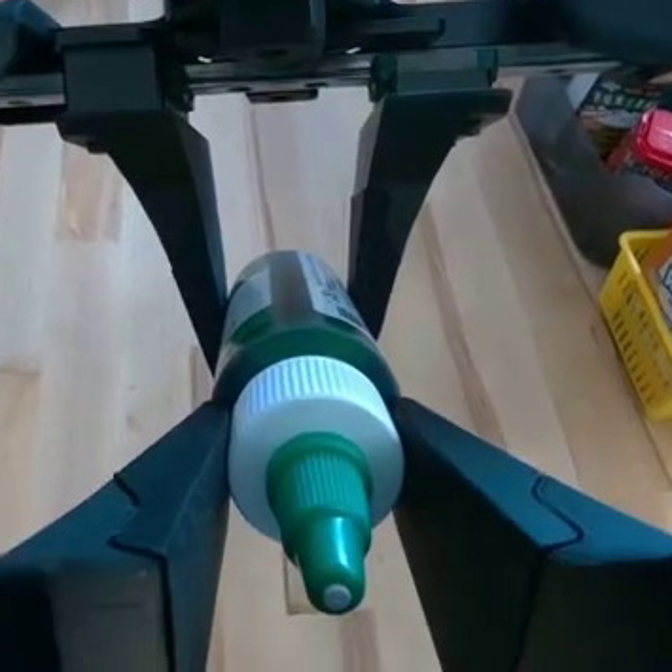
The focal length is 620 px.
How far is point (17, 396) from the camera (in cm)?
35.0
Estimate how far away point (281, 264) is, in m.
0.152
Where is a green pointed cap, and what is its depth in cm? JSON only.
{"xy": [317, 474], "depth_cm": 8.5}
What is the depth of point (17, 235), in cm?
40.5
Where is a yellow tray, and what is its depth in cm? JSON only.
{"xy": [667, 389], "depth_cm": 34.4}
